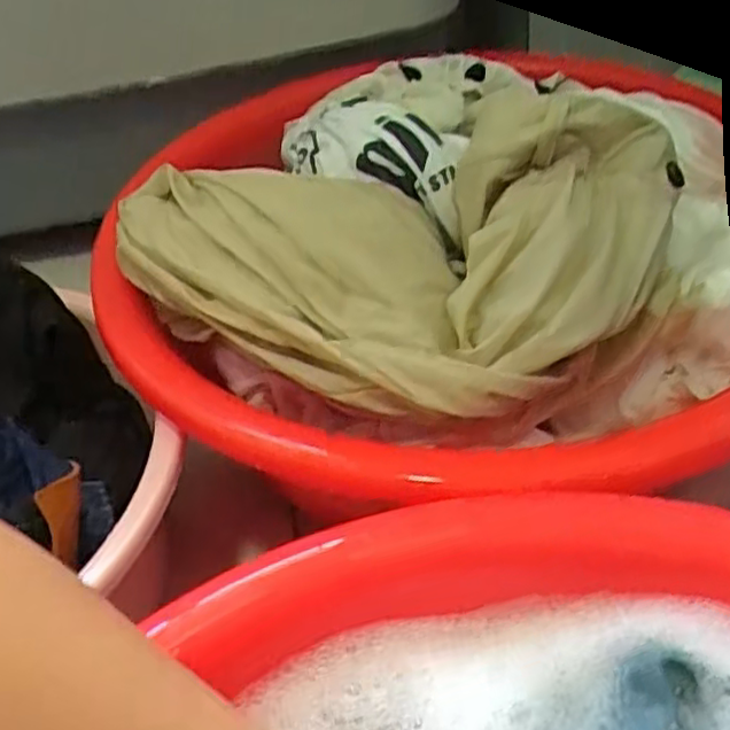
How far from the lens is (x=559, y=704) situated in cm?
32.7

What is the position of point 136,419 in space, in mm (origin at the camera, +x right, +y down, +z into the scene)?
(-159, 38, 533)

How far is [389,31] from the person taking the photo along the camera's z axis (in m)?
0.79

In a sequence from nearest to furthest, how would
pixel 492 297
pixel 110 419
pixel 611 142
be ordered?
pixel 492 297 < pixel 611 142 < pixel 110 419

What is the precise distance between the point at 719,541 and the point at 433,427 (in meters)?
0.14

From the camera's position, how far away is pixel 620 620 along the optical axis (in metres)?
0.34

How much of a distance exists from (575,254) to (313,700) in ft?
0.83

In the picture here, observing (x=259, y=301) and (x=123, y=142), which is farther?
(x=123, y=142)

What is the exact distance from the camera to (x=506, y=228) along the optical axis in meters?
0.41

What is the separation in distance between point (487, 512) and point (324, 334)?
0.13m

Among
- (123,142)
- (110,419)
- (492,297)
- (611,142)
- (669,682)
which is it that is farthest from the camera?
(123,142)

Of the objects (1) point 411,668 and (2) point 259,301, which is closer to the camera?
(1) point 411,668

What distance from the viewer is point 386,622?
34.8cm

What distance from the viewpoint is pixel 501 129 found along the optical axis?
17.04 inches

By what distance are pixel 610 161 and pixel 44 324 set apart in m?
0.37

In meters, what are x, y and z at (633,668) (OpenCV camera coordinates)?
(0.114, 0.130, 0.328)

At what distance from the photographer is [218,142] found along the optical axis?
0.64 metres

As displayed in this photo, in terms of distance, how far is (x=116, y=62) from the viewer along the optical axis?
25.79 inches

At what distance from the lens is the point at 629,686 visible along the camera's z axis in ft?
1.07

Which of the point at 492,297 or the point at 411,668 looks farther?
the point at 492,297

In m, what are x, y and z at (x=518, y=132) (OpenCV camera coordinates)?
(0.086, -0.130, 0.431)

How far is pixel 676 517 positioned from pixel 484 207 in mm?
196

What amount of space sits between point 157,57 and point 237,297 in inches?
13.11
